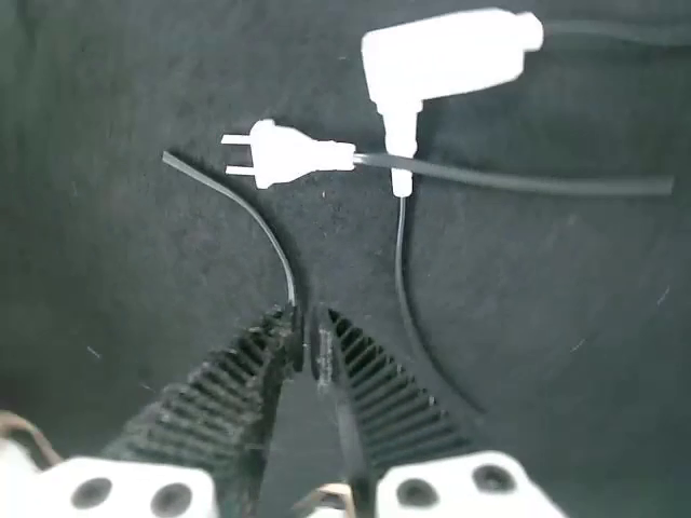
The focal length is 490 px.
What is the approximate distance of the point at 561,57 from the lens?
0.581 ft

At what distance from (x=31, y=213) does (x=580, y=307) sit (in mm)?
236

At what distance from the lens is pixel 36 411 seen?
0.806 ft

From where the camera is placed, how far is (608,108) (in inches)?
7.19

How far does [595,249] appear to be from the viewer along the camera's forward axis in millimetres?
203

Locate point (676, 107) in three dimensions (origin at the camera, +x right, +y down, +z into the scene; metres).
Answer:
(0.125, -0.054, 0.182)

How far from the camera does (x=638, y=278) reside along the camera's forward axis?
0.207 meters

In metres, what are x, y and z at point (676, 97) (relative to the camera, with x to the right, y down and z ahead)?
(0.124, -0.057, 0.180)

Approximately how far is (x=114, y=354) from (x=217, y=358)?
150 mm

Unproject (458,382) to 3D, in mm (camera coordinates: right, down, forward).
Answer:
(56, 61, 230)

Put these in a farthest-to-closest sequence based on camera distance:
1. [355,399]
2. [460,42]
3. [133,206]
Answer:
[133,206]
[460,42]
[355,399]

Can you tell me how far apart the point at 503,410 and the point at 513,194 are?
10.6 centimetres

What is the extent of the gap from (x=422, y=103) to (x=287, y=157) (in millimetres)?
55

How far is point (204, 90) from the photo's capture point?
186 mm

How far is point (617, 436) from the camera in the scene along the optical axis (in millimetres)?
237

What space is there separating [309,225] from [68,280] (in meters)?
0.110

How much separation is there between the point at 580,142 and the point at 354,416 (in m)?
0.149

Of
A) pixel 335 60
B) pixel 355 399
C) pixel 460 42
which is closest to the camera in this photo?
pixel 355 399

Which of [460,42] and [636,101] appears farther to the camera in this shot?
[636,101]

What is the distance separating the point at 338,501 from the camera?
25.8cm

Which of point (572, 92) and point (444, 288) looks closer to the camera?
point (572, 92)

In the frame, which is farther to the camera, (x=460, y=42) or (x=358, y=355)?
(x=460, y=42)

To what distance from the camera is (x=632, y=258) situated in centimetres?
20.4
